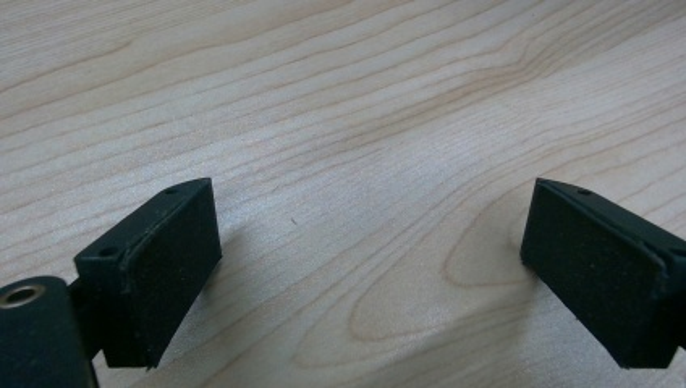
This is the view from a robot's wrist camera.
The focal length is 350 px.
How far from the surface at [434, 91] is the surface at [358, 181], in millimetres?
45
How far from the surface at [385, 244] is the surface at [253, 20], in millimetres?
104
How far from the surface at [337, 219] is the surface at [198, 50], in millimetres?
86
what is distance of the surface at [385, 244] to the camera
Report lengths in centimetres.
10.0
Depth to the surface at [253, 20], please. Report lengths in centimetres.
13.9
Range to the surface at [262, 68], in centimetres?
12.8
